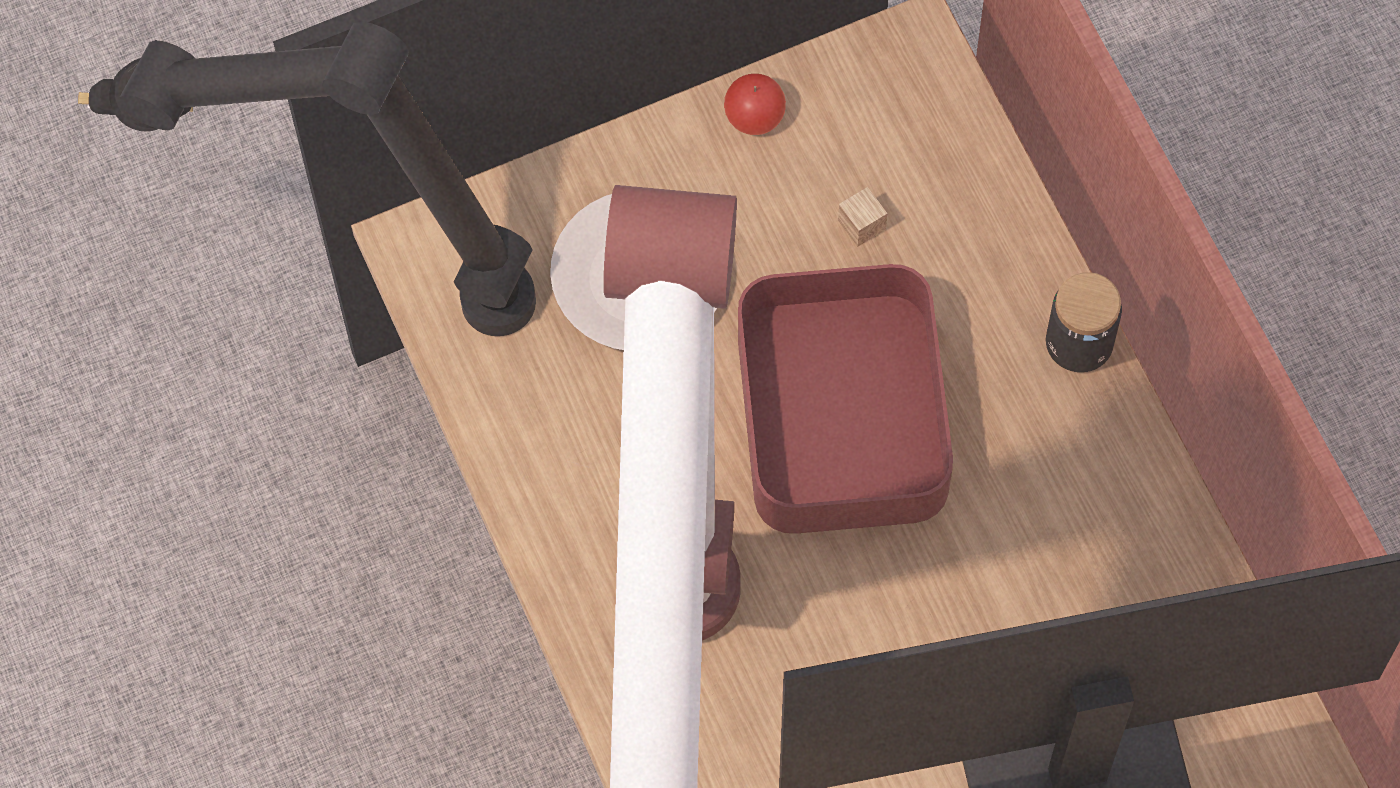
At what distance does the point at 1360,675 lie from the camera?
3.538 metres

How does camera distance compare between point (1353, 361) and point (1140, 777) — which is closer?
point (1140, 777)

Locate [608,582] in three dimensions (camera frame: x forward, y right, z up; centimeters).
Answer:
(371.1, -9.5, -19.6)

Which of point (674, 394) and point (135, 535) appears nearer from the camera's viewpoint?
point (674, 394)

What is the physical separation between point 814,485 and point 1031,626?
0.592m

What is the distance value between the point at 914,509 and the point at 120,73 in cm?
92.4

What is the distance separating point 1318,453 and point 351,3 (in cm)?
167.2

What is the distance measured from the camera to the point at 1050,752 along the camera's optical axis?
3.627 m

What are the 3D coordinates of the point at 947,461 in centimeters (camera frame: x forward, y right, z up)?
(370.1, 25.6, -7.0)

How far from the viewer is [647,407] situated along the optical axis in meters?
2.942

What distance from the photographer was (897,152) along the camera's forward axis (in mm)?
3897

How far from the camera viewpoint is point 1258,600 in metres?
3.240

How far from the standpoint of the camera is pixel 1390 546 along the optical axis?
174.37 inches

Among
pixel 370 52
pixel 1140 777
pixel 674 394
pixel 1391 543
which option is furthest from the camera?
pixel 1391 543

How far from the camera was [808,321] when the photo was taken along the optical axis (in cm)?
381.8

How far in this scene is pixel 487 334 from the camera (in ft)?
12.511

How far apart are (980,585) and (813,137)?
1.788 ft
